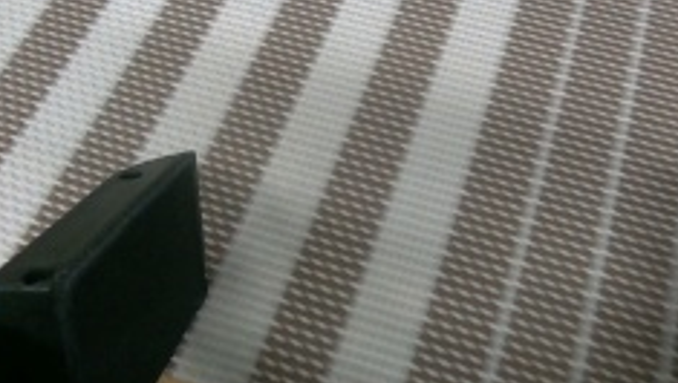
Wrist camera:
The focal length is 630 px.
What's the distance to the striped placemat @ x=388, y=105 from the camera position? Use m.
Approximately 0.115 m.
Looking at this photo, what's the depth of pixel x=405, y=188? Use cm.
Approximately 10.8 cm.
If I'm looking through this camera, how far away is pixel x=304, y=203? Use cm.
Approximately 10.8 cm.
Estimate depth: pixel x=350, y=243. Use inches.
Approximately 4.1 in.
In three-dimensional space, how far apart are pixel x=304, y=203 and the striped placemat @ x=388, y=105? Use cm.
Approximately 2.4 cm.
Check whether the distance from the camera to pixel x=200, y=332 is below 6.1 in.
Yes.
